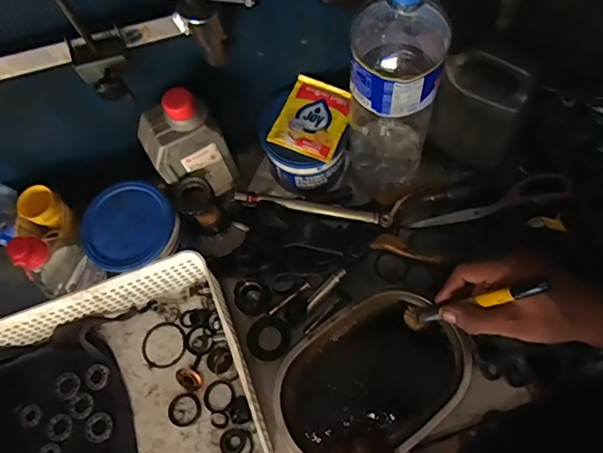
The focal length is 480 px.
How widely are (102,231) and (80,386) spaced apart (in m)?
0.18

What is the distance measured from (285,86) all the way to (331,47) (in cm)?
7.2

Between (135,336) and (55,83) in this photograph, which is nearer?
(55,83)

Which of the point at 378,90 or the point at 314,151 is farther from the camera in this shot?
the point at 314,151

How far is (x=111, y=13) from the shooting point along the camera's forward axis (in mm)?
424

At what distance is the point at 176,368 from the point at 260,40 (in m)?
0.38

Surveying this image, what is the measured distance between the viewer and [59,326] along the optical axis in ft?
1.90

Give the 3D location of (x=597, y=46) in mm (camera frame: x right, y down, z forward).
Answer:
(350, -213, 547)

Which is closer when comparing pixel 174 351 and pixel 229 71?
pixel 229 71

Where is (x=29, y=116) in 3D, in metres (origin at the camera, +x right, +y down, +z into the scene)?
(-0.276, -0.113, 0.509)

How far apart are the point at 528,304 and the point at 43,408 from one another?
20.75 inches

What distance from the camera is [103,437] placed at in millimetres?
541

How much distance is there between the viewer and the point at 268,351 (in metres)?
0.57

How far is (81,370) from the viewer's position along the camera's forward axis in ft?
1.88

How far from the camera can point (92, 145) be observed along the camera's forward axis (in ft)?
1.86

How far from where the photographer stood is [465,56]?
1.558 feet

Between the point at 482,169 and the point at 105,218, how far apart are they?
1.498 feet

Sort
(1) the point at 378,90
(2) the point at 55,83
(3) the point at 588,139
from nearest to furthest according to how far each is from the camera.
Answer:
(1) the point at 378,90 → (2) the point at 55,83 → (3) the point at 588,139

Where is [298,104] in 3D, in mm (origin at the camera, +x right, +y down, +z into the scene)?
(-4, -145, 576)

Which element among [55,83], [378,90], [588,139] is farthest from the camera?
[588,139]

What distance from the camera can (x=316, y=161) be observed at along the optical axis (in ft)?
1.81

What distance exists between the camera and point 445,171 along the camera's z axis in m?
0.62

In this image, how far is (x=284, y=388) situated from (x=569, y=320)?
0.29m
